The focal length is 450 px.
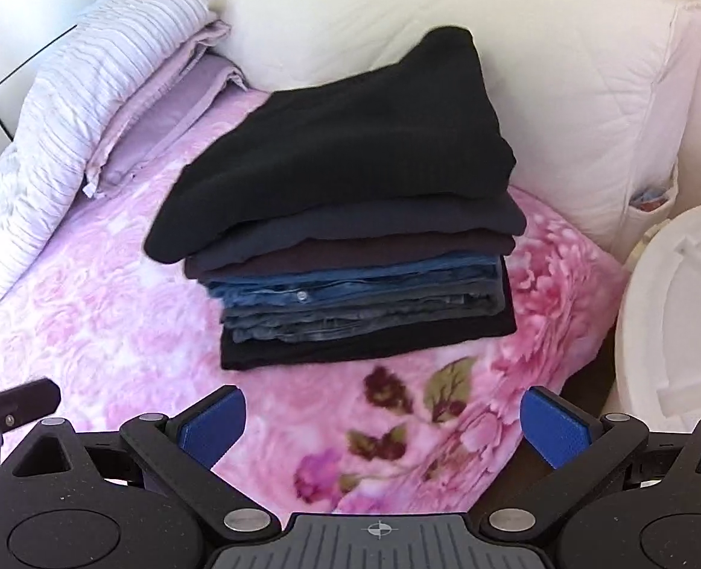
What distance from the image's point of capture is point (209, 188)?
1.248 ft

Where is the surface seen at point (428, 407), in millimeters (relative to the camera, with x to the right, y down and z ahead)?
(73, 117, 413)

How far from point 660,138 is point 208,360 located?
630 millimetres

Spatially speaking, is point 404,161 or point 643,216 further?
point 643,216

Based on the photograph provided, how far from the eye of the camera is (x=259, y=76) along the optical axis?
0.862m

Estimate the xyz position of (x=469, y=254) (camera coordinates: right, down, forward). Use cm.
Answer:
(10.6, -2.7, 39.2)

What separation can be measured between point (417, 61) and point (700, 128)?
41.4 centimetres

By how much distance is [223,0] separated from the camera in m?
0.801

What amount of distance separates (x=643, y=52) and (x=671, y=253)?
228 millimetres

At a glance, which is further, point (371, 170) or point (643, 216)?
point (643, 216)

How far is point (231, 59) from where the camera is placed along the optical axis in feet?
2.930

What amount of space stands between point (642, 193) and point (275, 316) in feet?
1.612

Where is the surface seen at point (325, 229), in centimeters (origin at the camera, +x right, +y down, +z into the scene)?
(-2.2, -4.7, 38.4)

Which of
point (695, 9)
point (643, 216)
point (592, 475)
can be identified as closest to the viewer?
point (592, 475)

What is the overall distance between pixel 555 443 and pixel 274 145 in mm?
367

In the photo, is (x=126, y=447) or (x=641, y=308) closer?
(x=126, y=447)

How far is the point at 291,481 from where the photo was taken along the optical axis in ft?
1.333

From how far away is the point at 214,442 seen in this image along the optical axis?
0.353 ft

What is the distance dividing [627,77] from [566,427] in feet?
1.489

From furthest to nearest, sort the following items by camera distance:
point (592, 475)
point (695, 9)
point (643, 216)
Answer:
point (643, 216), point (695, 9), point (592, 475)

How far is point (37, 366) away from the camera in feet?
2.027

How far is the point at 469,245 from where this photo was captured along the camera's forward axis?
0.383 m

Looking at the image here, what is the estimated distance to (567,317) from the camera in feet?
1.602
